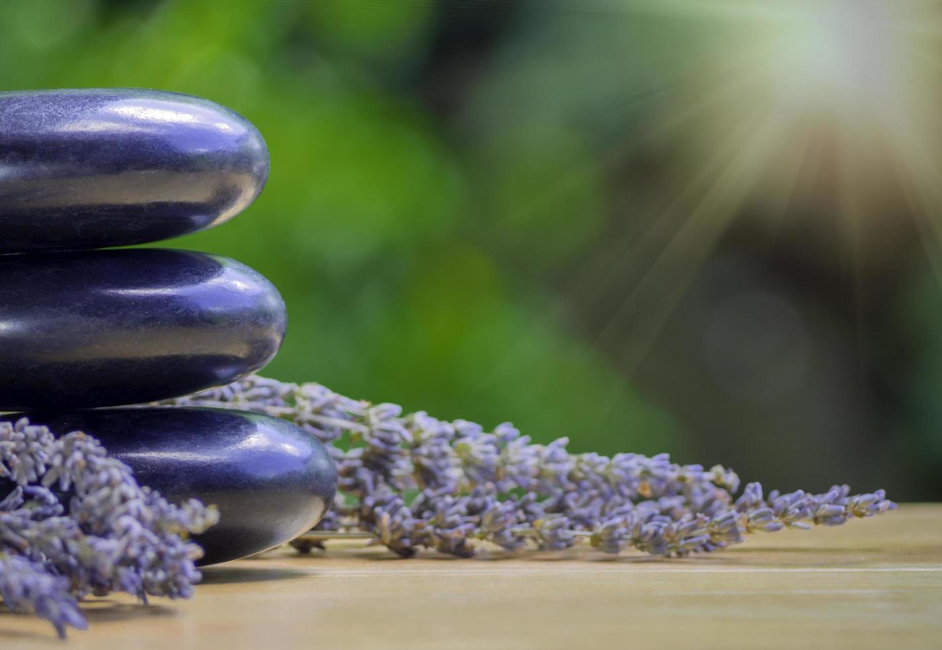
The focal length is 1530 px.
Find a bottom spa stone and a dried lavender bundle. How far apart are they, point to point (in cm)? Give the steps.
Bottom spa stone: at (219, 469), depth ≈ 24.1 cm
Dried lavender bundle: at (519, 483), depth ≈ 28.5 cm
Gap in the image plane ≈ 4.9 cm
Depth gap = 28.5 - 24.1 = 4.4 cm
Straight-line distance = √(gap in the image plane² + depth gap²) = √(4.9² + 4.4²) = 6.6 cm
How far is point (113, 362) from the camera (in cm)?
23.8
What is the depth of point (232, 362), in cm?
24.7
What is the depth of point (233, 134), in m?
0.24
